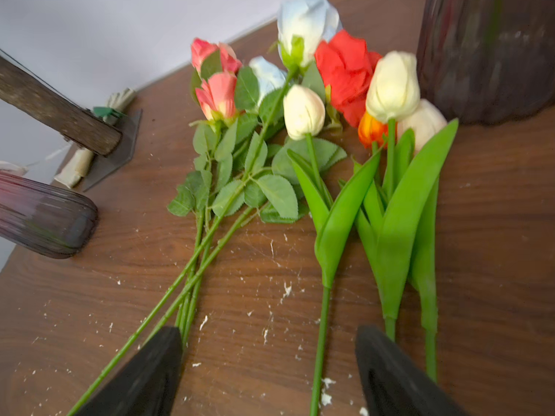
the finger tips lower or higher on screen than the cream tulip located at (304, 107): Lower
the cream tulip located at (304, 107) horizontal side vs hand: Right
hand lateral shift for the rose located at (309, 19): Right: 5 centimetres
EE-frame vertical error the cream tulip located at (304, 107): Up: 6 centimetres
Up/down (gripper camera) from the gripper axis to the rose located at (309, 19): Up
